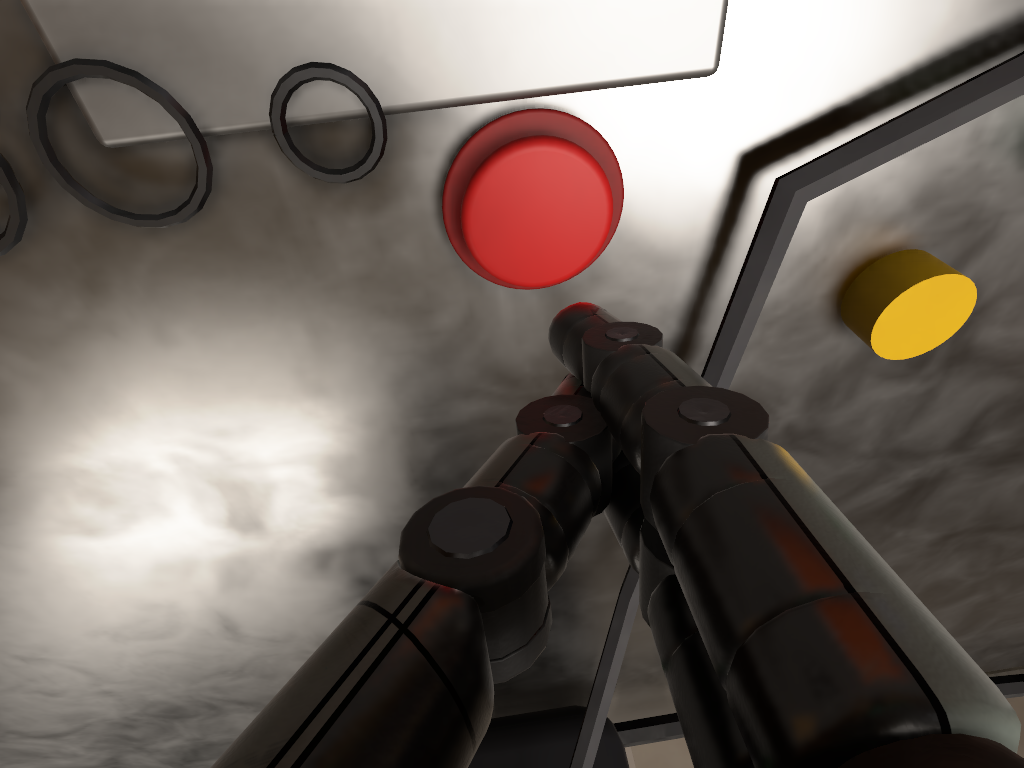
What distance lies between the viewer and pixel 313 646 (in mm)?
438

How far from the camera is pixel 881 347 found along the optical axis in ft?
0.861

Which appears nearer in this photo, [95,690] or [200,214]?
[200,214]

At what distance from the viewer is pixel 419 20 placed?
0.171 meters

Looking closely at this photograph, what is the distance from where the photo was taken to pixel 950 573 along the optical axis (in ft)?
1.595

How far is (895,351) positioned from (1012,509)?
288 millimetres

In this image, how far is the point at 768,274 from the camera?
0.224 meters

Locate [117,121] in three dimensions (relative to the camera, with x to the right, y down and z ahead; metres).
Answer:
(-0.132, -0.088, 0.179)

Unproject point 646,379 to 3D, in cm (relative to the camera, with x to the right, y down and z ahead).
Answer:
(2.2, -0.1, 8.9)

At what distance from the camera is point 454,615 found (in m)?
0.063

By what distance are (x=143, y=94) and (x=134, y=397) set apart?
14.7 centimetres

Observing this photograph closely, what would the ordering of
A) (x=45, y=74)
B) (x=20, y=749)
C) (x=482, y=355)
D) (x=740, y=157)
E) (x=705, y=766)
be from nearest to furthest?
(x=705, y=766), (x=45, y=74), (x=740, y=157), (x=482, y=355), (x=20, y=749)

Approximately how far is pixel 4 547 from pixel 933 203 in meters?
0.532

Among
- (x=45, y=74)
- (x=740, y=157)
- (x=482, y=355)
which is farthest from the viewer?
(x=482, y=355)

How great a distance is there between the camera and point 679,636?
7.5cm

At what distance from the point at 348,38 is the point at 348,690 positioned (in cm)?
18.8

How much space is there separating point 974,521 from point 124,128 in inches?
23.48

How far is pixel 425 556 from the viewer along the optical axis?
0.233ft

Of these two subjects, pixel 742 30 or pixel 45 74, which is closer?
pixel 45 74

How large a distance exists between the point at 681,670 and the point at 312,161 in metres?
0.204

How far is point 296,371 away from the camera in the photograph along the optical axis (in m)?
0.262

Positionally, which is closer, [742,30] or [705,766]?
[705,766]

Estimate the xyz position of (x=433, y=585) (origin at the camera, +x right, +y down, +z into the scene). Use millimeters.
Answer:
(-10, 25, 66)
